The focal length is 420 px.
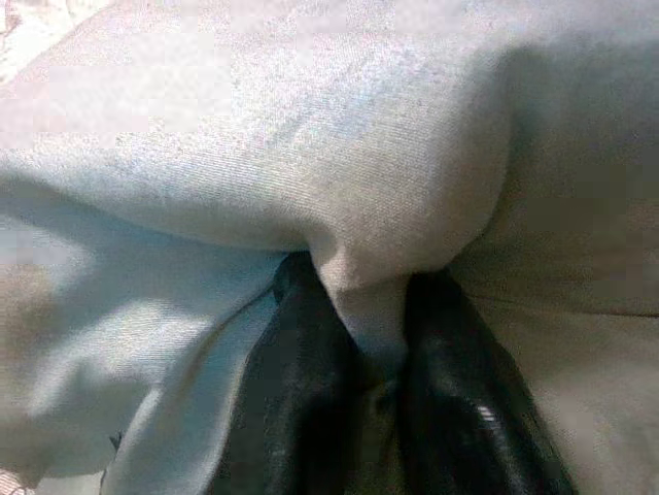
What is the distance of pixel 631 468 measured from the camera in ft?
0.236

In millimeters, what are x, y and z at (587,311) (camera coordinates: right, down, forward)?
(56, 15, 93)

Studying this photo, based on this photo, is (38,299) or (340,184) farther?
(38,299)

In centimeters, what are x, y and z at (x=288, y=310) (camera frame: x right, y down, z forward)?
(-0.7, 1.0, 6.5)

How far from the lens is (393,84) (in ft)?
0.183

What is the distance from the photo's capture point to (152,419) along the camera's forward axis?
3.44 inches

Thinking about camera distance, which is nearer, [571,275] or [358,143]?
[358,143]

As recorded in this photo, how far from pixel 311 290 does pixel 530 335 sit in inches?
2.14

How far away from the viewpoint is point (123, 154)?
0.063 m

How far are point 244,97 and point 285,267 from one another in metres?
0.033

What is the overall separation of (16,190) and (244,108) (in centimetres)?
5.2

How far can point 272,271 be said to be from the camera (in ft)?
0.298

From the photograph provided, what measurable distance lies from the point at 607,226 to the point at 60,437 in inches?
4.94

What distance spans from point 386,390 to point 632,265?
56 mm

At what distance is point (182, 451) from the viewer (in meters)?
0.091

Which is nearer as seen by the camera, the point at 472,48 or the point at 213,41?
the point at 472,48

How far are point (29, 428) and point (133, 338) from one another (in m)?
0.036

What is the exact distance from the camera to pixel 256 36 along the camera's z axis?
0.238 feet

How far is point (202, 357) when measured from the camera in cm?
9.0

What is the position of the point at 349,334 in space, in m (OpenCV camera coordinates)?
(0.003, 0.013, 0.064)

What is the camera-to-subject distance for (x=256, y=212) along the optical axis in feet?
0.199
